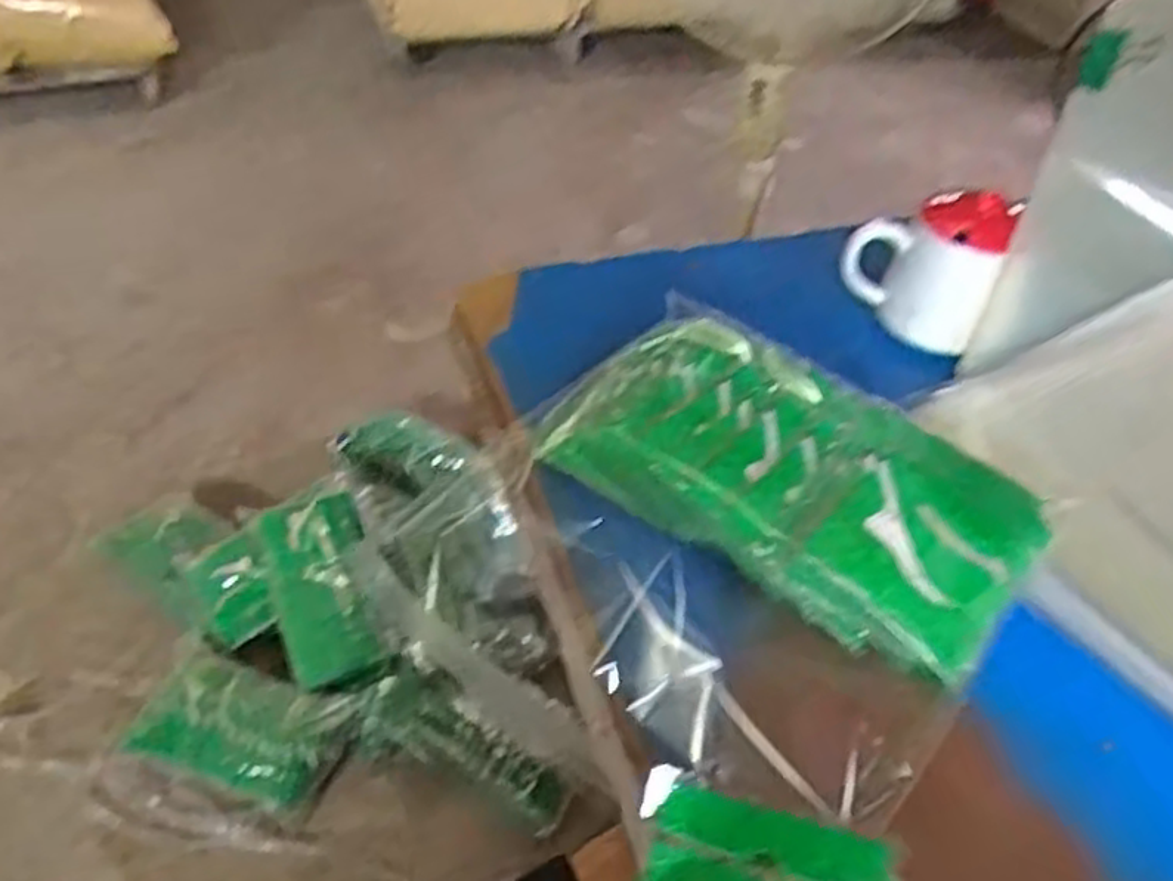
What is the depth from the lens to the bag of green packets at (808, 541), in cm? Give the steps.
Edges: (529, 418), (979, 660)
Physical span across the line of sight ≈ 29.0 cm
Span in the image = √((979 − 529)² + (660 − 418)²) = 511 px
Focal length ≈ 980 px
Depth = focal length × physical span ÷ span in the image = 980 × 29.0 ÷ 511 = 55.6 cm
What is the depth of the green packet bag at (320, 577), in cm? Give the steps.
Edges: (304, 497), (351, 683)
Physical span across the line of sight ≈ 26.0 cm
Span in the image = √((351 − 304)² + (683 − 497)²) = 192 px
Depth = focal length × physical span ÷ span in the image = 980 × 26.0 ÷ 192 = 132.7 cm
